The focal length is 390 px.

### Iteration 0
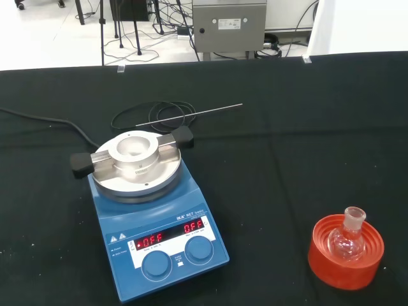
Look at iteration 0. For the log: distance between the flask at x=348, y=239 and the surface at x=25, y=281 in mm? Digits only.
458

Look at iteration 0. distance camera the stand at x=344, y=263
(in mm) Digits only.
527


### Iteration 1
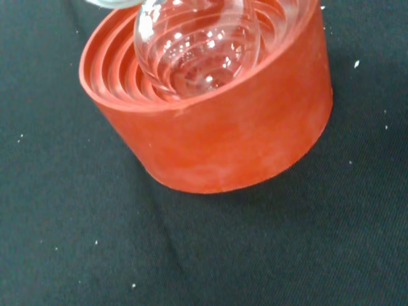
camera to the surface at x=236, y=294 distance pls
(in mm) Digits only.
131

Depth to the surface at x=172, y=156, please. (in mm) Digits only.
142

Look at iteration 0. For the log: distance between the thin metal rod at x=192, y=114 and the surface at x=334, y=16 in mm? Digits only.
1213


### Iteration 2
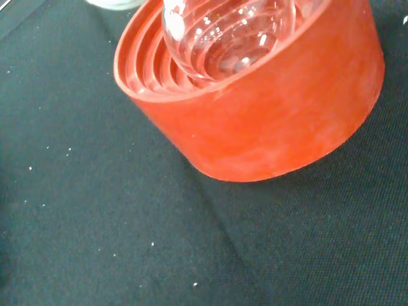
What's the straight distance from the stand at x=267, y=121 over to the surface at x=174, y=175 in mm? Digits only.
65


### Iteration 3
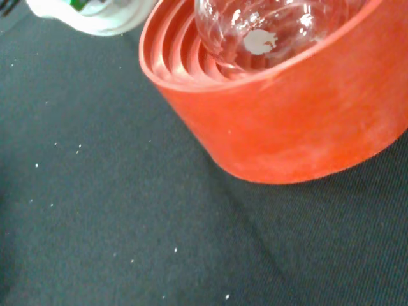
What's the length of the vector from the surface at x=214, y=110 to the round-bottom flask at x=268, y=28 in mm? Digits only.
39

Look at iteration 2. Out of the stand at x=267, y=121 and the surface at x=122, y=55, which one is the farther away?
surface at x=122, y=55

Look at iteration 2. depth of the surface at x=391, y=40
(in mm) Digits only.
159

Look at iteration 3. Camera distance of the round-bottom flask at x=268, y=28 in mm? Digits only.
133

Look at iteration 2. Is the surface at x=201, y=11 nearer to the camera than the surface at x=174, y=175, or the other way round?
surface at x=201, y=11

